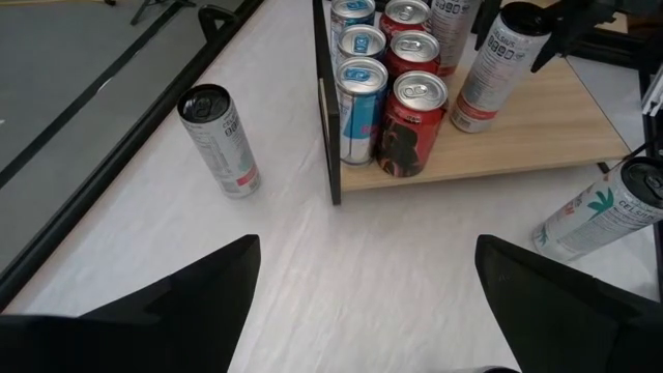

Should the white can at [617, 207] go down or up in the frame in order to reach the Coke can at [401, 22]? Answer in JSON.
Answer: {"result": "up"}
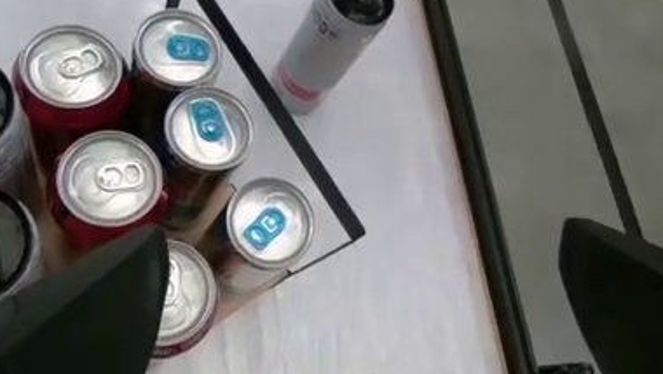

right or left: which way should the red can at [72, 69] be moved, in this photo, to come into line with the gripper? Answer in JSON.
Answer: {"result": "right"}
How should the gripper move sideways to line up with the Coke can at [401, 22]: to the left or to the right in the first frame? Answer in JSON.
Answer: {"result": "right"}
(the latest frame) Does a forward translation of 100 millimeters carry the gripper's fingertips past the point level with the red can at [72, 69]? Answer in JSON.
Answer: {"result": false}
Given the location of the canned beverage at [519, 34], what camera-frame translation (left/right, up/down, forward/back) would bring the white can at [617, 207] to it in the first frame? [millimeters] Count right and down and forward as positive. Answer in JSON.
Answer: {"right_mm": -75, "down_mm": -169, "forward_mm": 27}
